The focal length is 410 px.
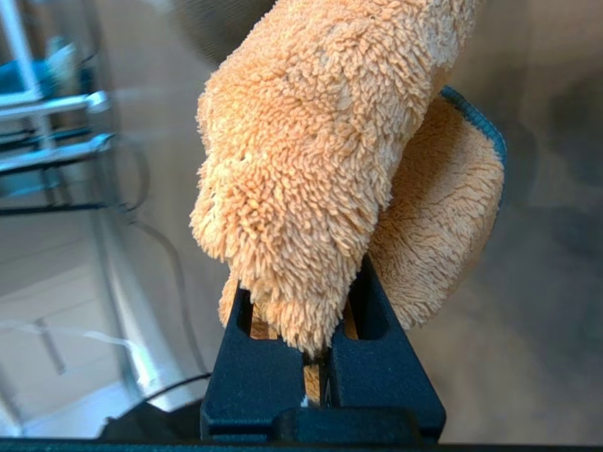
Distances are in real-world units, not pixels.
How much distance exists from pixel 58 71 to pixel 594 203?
4.790 ft

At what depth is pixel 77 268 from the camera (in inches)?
82.38

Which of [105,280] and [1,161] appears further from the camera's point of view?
[105,280]

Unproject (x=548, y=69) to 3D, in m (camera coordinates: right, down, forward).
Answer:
(0.111, -0.070, 0.190)

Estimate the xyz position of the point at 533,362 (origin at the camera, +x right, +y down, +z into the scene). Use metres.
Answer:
(0.131, 0.078, 0.238)

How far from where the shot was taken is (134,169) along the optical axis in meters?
0.975

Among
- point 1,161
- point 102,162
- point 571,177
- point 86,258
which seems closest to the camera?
point 571,177

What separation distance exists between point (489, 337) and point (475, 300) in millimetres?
24

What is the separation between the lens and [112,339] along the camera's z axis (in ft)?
7.821

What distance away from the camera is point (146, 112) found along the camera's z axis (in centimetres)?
74.8

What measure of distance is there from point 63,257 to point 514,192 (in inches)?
89.90

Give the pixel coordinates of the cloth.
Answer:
[316, 164]

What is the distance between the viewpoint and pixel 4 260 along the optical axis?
76.24 inches

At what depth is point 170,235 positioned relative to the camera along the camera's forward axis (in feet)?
2.805

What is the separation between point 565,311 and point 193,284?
68.9 centimetres

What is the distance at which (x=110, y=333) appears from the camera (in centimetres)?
236.2

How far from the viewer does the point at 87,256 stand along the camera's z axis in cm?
211.5

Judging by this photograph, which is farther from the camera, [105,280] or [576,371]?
[105,280]
